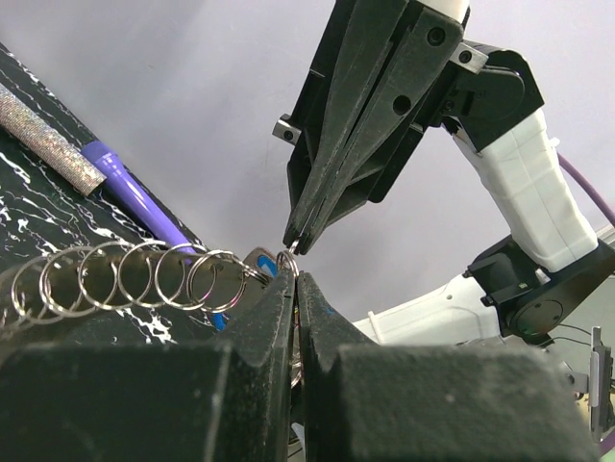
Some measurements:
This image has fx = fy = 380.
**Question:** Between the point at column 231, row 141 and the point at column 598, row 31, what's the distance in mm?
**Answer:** roughly 586 millimeters

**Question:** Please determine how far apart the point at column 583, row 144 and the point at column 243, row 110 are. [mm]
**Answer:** roughly 563 millimeters

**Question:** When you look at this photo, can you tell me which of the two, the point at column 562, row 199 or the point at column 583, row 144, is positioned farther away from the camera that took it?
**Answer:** the point at column 583, row 144

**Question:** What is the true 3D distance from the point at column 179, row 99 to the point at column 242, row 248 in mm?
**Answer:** roughly 285 millimeters

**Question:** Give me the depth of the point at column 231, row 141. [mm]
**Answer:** roughly 655 millimeters

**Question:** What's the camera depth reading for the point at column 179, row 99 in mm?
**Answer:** roughly 641 millimeters

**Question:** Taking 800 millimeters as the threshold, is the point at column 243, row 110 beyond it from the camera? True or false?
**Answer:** false

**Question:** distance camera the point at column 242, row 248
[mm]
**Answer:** roughly 713 millimeters

